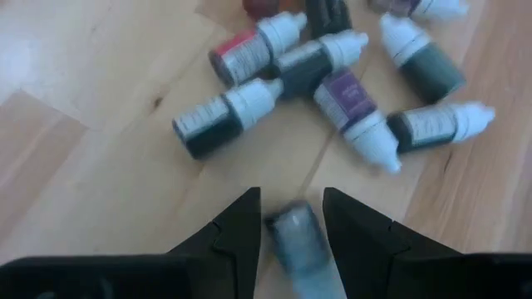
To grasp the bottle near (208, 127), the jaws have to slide left.
